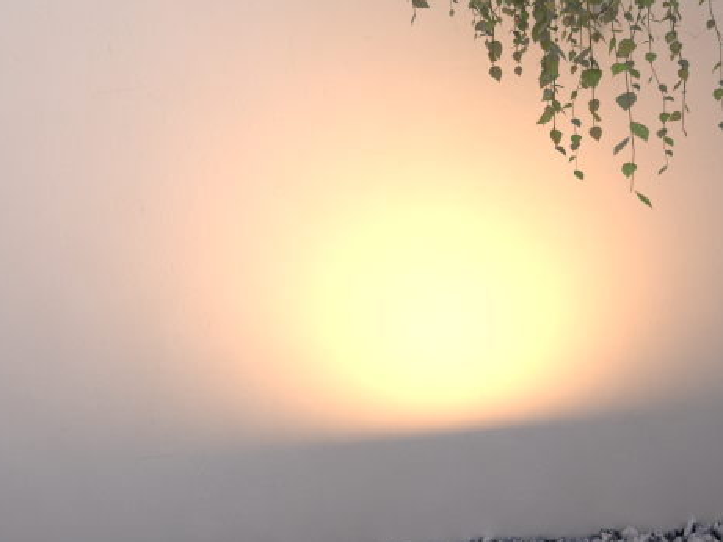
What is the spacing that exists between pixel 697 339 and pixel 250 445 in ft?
3.63

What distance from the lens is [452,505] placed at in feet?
10.7

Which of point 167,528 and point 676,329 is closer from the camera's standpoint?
point 676,329

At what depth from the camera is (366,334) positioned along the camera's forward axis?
10.5 feet

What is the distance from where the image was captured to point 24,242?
3297mm

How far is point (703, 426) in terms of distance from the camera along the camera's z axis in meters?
3.12

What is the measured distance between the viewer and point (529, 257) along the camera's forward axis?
10.2 feet

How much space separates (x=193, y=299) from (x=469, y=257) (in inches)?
25.8

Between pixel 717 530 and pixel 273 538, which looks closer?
pixel 717 530

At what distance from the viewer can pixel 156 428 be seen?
3.32 m

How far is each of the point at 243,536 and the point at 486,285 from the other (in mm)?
855

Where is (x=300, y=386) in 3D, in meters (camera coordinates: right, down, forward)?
(-0.13, 0.28, 3.26)

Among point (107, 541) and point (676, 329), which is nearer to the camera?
point (676, 329)

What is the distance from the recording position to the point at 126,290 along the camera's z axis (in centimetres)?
328

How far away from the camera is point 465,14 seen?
3058mm

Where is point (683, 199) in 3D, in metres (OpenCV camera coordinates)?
(0.75, -0.17, 3.04)

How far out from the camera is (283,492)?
130 inches

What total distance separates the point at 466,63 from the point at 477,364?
715 millimetres

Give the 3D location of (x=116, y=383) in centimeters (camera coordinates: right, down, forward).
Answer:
(-56, 27, 332)

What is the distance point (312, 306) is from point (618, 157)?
802 millimetres

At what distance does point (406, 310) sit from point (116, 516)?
864mm
